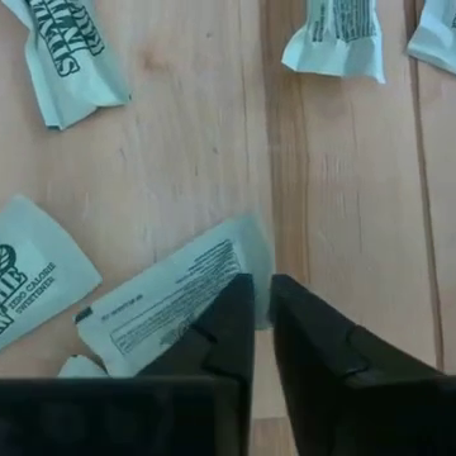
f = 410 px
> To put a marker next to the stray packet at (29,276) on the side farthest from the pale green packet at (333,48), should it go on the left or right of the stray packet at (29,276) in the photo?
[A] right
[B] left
[B] left
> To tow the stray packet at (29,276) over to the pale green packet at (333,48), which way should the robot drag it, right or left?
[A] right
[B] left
[A] right
